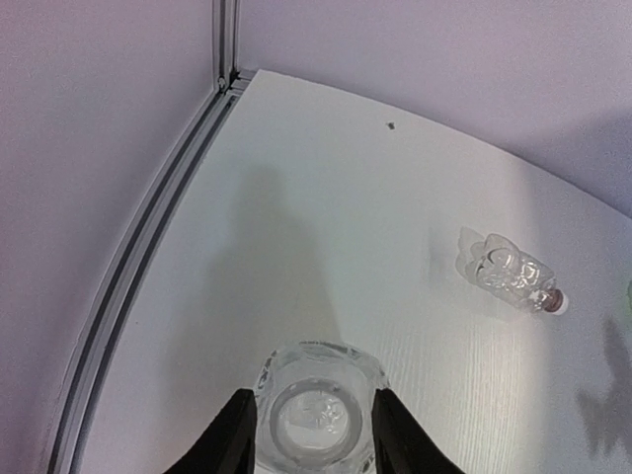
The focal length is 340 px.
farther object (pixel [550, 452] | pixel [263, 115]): pixel [263, 115]
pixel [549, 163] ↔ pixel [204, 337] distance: 61.2 cm
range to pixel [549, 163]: 50.0 cm
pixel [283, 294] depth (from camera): 31.9 cm
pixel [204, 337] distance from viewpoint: 28.5 cm
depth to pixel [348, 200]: 38.7 cm
